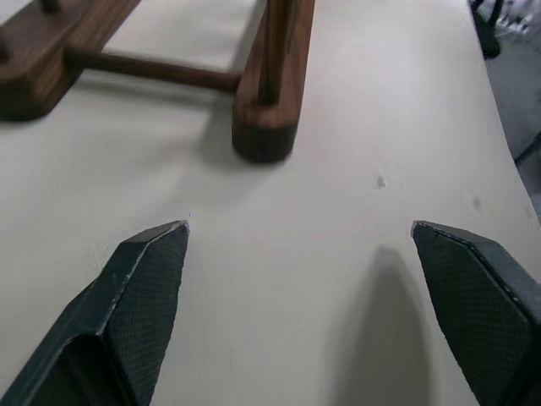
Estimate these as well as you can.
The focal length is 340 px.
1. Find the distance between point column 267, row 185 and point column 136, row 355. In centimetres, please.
6.6 centimetres
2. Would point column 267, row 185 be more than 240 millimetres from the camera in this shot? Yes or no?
no
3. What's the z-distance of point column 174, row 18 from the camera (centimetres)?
17.2 centimetres
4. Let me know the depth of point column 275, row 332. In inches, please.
3.4 inches
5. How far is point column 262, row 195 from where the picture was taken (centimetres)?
11.1 centimetres
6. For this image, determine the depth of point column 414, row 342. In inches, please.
3.6 inches
